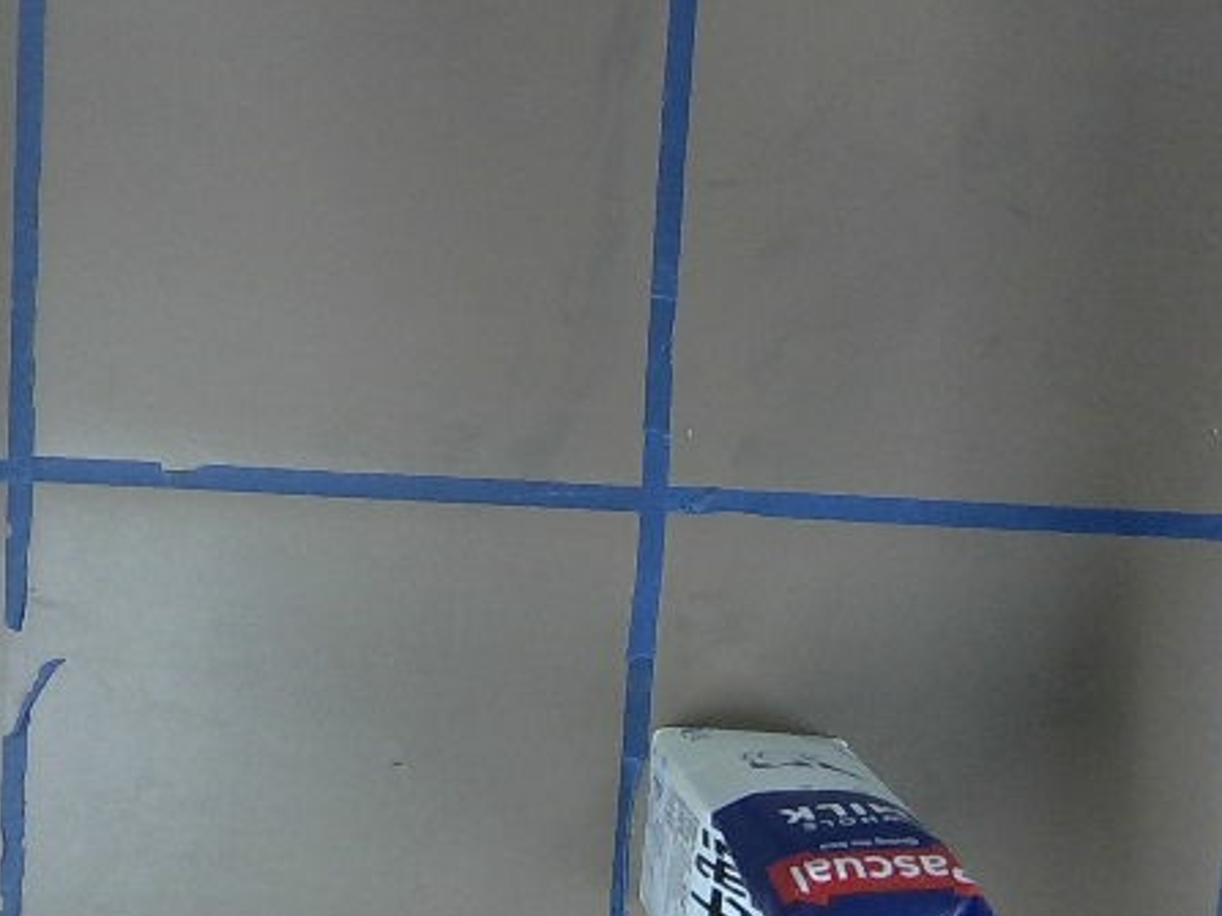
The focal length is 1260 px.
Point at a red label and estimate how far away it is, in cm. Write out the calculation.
Pixel: (807, 879)
Opposite edges: (772, 880), (963, 869)
Size in the image = sqrt((963 - 772)^2 + (880 - 869)^2) = 191 px
True size: about 5.0 cm
Depth = focal length * true size / size in the image = 1260 * 5.0 / 191 = 33.0 cm
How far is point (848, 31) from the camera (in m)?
0.467
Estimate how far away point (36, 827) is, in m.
0.504
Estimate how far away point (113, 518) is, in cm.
49.1
